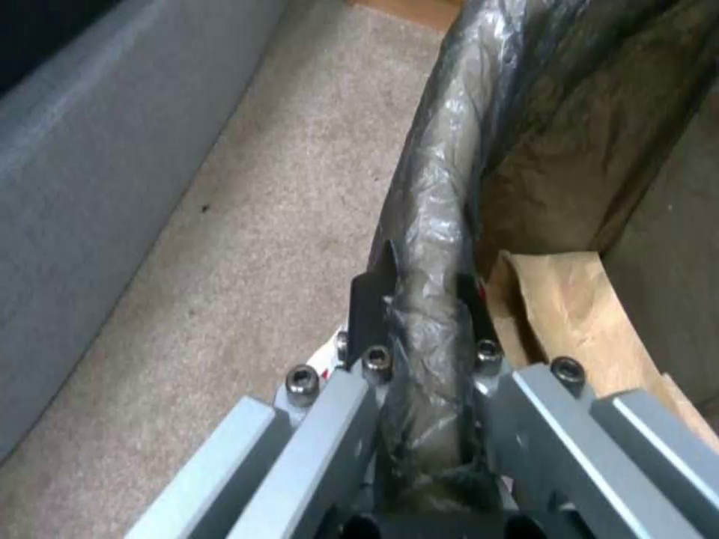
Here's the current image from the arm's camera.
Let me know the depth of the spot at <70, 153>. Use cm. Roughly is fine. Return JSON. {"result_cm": 29}
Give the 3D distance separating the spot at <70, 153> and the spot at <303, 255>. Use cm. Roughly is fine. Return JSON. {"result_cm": 22}
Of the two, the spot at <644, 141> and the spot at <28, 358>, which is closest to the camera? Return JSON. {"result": "spot at <644, 141>"}
